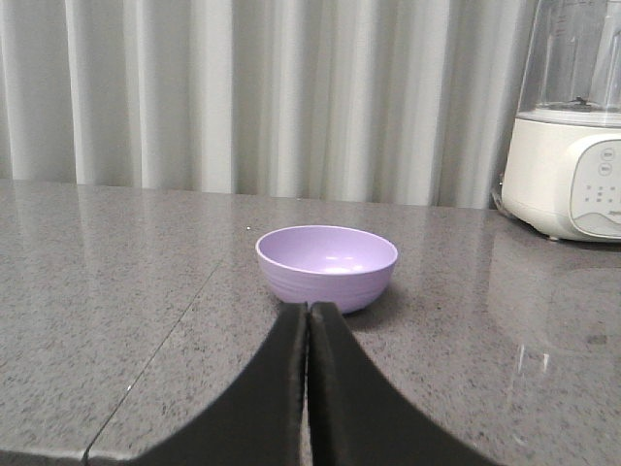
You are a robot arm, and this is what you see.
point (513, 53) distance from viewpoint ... 792 mm
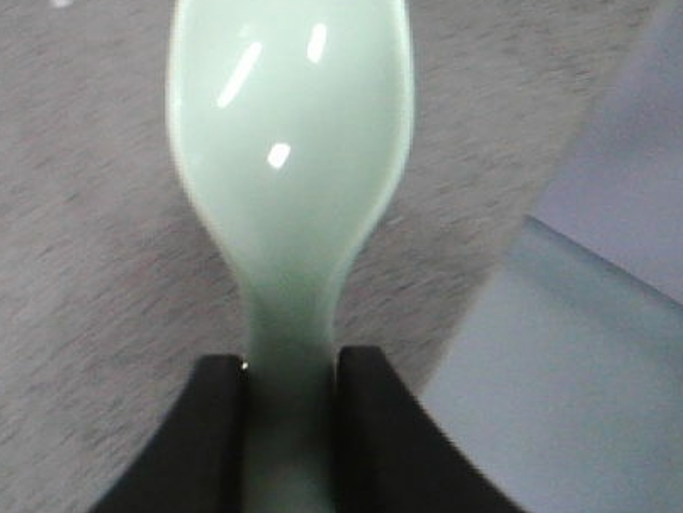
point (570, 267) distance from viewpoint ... 1257 mm
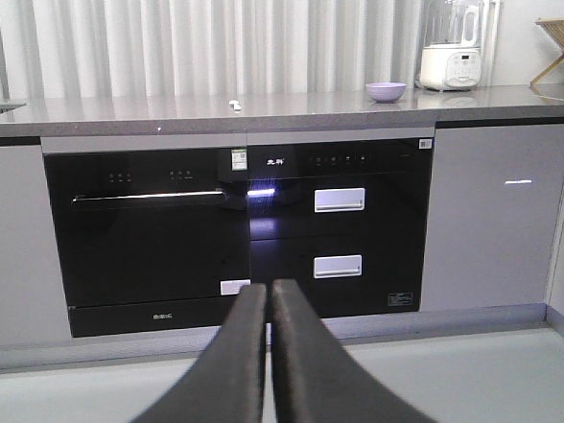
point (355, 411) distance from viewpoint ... 67 mm
